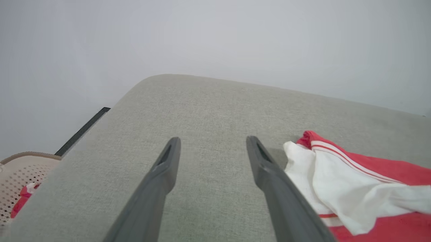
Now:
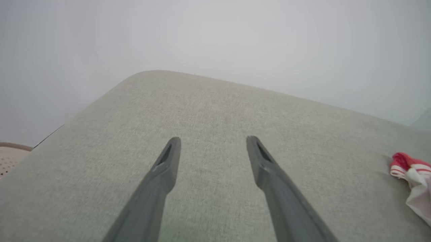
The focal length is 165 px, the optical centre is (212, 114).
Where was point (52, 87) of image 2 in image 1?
[67, 96]
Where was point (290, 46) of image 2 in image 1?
[295, 39]
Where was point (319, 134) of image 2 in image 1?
[324, 135]
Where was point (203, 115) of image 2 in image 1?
[209, 122]
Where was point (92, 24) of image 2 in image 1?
[97, 33]
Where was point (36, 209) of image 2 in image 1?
[68, 222]
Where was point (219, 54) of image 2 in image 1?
[222, 52]
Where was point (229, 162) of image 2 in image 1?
[234, 170]
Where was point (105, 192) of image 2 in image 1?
[124, 203]
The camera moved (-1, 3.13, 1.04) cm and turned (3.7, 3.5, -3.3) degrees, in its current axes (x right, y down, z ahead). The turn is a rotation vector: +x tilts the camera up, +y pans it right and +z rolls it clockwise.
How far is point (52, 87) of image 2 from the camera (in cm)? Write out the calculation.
In image 1: (67, 96)
Lens distortion: too large to triangulate
Depth ≈ 55.3 cm
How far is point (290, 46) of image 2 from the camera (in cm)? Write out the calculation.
In image 1: (295, 39)
Lens distortion: small
Corrected for the turn = (295, 39) rotated by (-3.7, -3.5, 3.3) degrees = (284, 58)
Disparity in y = 58 - 46 = 12 px
Pixels from centre = 58 - 114 = -56 px
Depth = (focal length * move down - pixels from centre * move ahead) / disparity = (165 * 3.13 - (-56) * 1.04) / 12 = (516.45 - (-58.24)) / 12 = 574.69 / 12 = 47.9 cm
